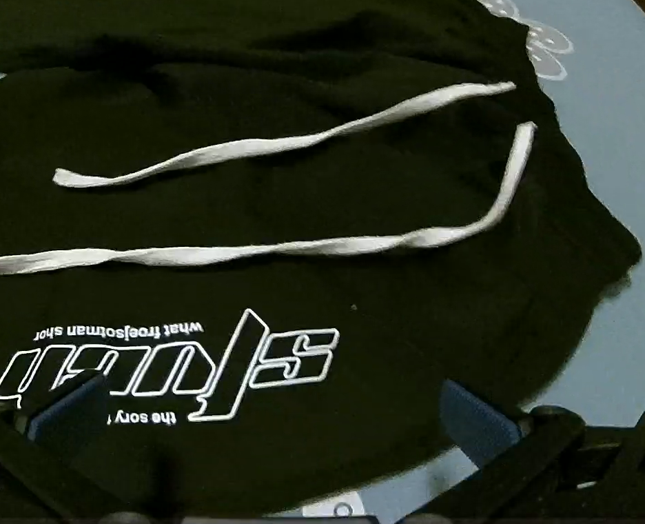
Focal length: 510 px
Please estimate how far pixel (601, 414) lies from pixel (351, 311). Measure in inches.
About 5.6 inches.
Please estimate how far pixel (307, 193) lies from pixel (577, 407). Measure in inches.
About 6.8 inches.
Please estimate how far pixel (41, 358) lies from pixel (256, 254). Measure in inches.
About 4.2 inches.
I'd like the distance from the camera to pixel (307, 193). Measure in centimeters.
About 25.3 centimeters.
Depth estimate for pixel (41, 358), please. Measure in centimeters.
About 18.8 centimeters.
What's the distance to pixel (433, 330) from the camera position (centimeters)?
About 23.0 centimeters.
